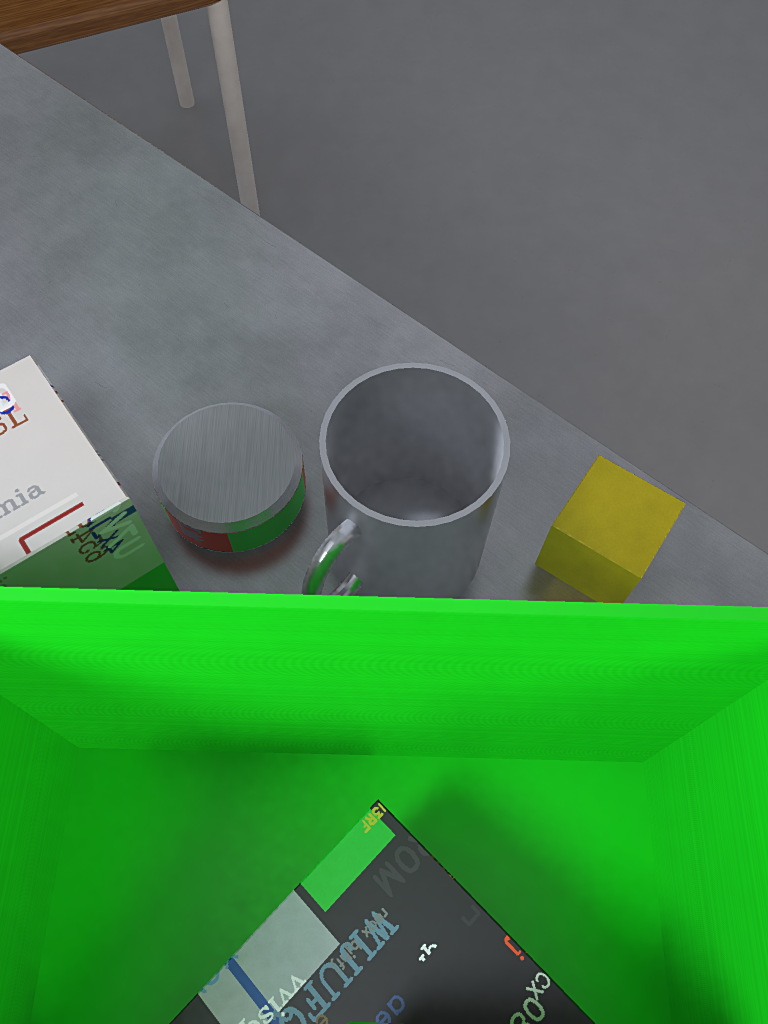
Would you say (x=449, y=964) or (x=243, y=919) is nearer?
(x=449, y=964)

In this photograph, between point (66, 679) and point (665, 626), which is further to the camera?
point (66, 679)

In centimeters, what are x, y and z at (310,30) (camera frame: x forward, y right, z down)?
(174.4, -14.9, -97.5)

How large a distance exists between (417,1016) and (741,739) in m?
0.17

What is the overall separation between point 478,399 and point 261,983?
273 mm

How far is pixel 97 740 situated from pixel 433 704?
18.4 cm

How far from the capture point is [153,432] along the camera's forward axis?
1.752ft

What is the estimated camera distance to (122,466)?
1.715 ft

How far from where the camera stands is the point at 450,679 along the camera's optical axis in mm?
315

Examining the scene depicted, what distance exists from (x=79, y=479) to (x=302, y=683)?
0.361ft

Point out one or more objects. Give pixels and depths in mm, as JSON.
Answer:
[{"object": "can", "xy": [230, 477], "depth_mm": 481}, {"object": "cube", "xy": [608, 532], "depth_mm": 450}]

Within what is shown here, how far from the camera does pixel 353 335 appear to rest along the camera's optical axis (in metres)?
0.57

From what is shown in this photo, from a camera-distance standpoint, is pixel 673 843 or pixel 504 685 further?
pixel 673 843

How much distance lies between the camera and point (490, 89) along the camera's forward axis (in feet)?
5.49

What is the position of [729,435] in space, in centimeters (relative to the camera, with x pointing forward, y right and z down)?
(132.6, 53.2, -11.8)

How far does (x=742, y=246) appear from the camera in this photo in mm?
1500

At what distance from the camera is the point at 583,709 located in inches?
13.78

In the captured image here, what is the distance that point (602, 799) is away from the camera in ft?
1.43
